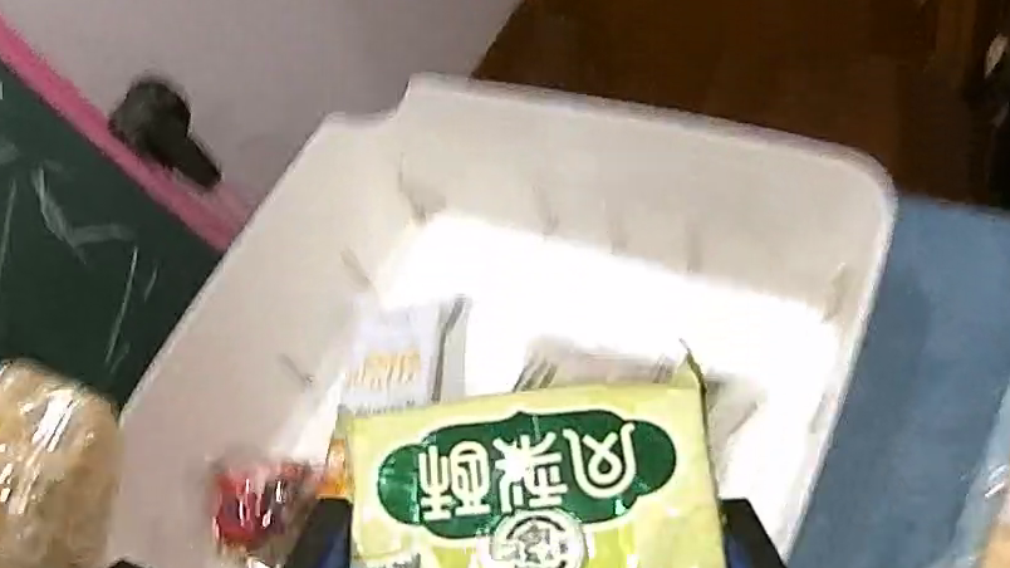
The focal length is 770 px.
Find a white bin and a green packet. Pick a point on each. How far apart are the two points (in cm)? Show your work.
White bin: at (586, 223), depth ≈ 36.2 cm
Green packet: at (543, 512), depth ≈ 10.9 cm
Gap in the image plane ≈ 7.6 cm
Depth gap = 36.2 − 10.9 = 25.3 cm
Total distance = √(gap in the image plane² + depth gap²) = √(7.6² + 25.3²) = 26.4 cm
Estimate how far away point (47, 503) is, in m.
0.128
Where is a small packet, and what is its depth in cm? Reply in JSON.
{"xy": [27, 494], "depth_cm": 12.6}
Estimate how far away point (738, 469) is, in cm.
29.4
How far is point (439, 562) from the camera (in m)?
0.106
